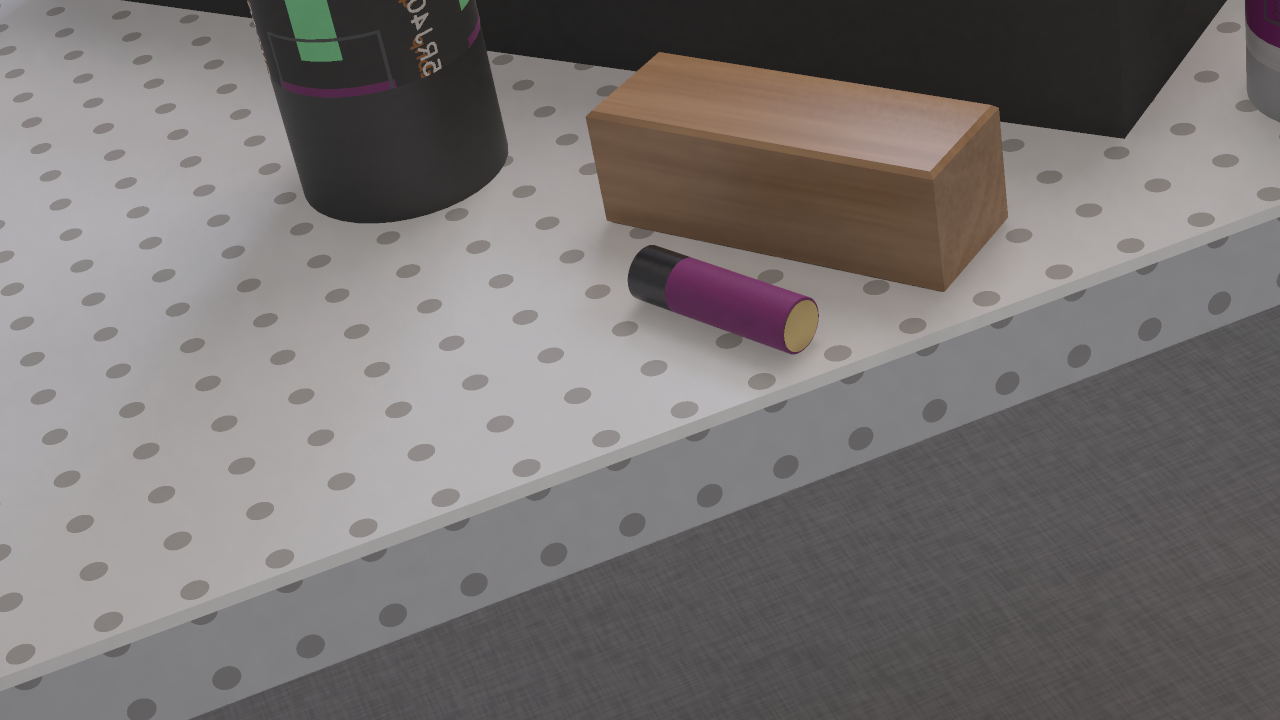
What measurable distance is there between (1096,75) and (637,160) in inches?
4.80

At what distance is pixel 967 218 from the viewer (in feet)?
1.804

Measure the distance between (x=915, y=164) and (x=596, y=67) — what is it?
168 millimetres

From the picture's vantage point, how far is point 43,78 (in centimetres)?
73.5

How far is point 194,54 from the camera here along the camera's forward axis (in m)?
0.731

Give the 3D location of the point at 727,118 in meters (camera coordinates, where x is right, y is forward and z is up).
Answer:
(0.022, 0.567, 0.061)

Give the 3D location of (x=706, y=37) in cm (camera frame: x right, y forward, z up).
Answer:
(1.9, 64.9, 9.3)

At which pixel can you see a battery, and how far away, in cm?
[724, 299], 54.1 cm

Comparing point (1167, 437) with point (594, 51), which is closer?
point (594, 51)

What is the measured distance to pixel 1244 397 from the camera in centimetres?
175.2

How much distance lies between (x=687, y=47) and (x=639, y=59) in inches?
0.74

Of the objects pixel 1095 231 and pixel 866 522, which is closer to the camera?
pixel 1095 231

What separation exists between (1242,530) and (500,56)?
107.2 cm

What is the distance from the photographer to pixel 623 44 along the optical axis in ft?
2.188

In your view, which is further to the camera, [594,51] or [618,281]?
[594,51]

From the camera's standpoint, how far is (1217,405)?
5.740ft

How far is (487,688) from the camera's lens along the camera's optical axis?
1.624 m

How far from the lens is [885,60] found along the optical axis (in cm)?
62.0
